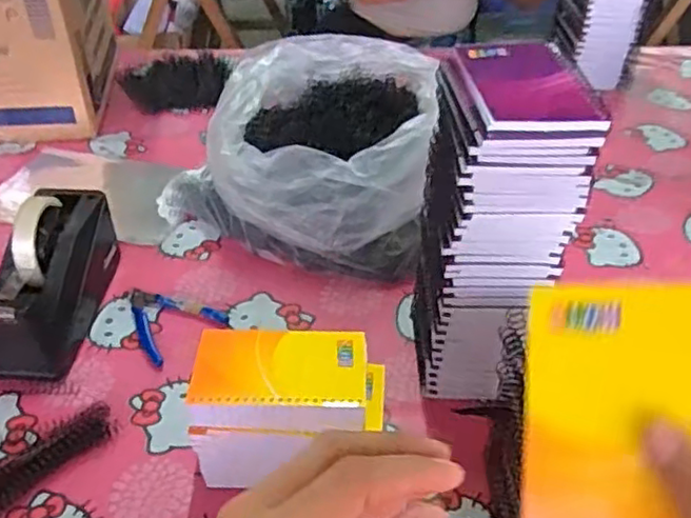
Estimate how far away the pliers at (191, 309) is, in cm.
70.1
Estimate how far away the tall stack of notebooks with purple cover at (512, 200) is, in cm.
57.6
